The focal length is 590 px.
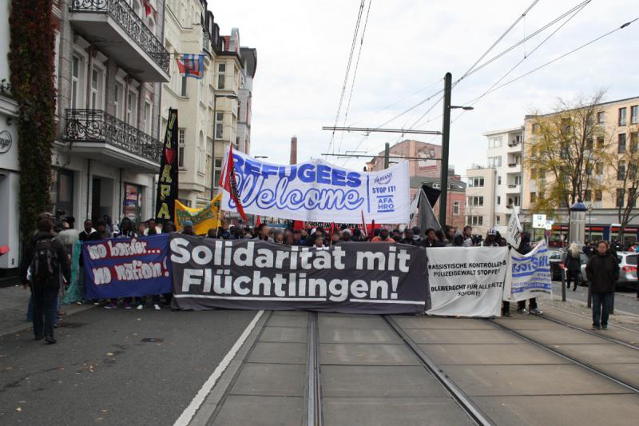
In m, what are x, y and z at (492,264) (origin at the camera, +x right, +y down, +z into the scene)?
(3.56, 1.07, 12.15)

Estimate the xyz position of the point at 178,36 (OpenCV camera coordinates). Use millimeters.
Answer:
(-7964, -9971, 33312)

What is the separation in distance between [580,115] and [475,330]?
40.5 meters

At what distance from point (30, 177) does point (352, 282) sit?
30.5 ft

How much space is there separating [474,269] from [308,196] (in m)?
4.20

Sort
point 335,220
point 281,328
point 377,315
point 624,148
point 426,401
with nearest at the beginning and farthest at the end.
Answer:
point 426,401
point 281,328
point 377,315
point 335,220
point 624,148

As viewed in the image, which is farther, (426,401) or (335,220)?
(335,220)

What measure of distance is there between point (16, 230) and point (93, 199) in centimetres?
649

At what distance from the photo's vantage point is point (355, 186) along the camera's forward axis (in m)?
14.2

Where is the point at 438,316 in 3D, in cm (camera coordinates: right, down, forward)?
(240, 207, 1184)

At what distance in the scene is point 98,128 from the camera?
18453mm

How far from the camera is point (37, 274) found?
839 centimetres

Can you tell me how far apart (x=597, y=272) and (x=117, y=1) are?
16.5 m

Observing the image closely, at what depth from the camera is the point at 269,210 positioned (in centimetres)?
1373

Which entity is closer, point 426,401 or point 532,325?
point 426,401

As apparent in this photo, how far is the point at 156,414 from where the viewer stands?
17.5ft

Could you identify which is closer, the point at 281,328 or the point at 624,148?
the point at 281,328

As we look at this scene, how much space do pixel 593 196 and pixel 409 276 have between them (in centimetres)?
4577

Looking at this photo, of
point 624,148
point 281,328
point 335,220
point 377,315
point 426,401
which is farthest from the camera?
point 624,148

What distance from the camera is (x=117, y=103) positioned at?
22984mm

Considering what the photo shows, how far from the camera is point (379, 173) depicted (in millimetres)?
14258

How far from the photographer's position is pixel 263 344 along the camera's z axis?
863 cm

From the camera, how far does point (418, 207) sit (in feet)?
54.2
